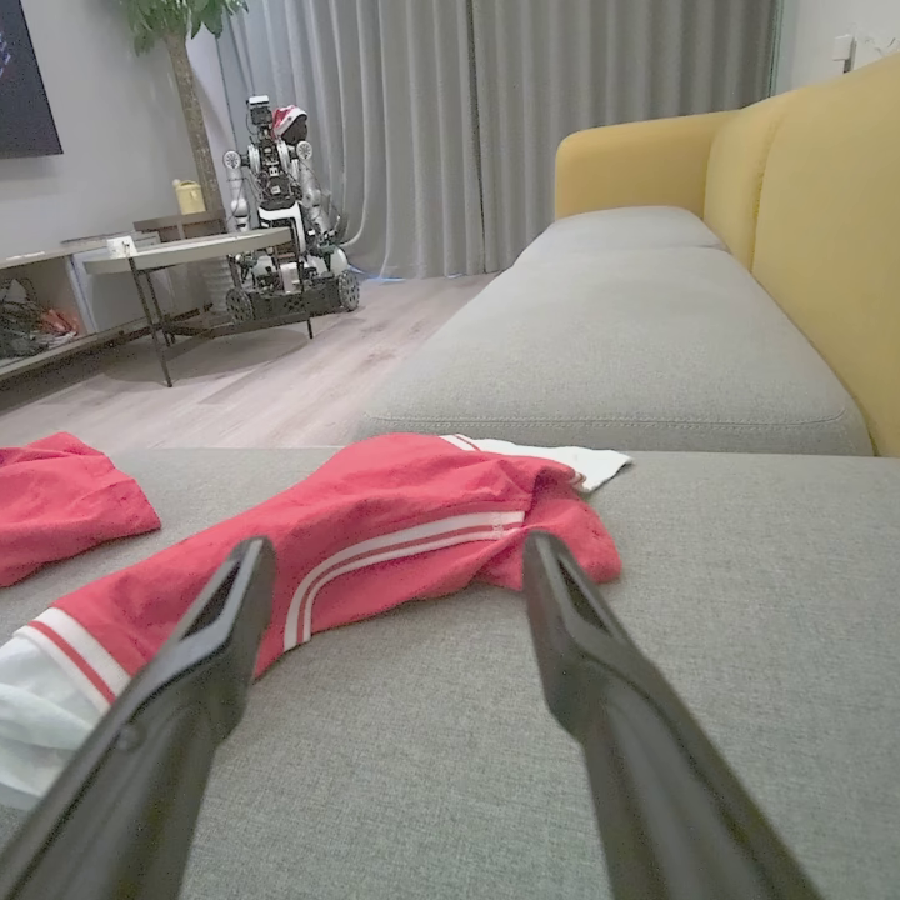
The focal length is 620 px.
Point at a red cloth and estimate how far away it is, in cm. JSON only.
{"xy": [401, 526], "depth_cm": 30.9}
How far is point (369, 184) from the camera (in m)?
3.229
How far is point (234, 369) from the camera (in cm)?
217.0
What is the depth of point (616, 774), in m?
0.070
